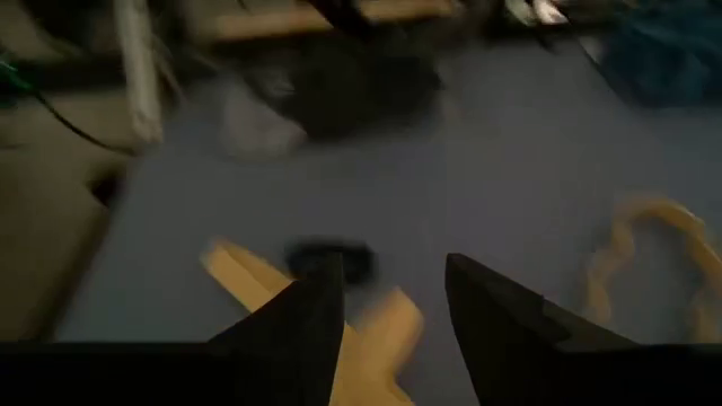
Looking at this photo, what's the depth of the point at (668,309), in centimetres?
I'd say 19.9 cm.

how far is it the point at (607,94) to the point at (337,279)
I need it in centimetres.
~36.6 cm

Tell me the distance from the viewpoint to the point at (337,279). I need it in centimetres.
Close to 8.7 cm.

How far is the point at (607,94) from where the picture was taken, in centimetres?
About 34.0 cm from the camera.

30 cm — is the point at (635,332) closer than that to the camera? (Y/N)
Y

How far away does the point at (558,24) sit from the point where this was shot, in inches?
Around 16.4 in.

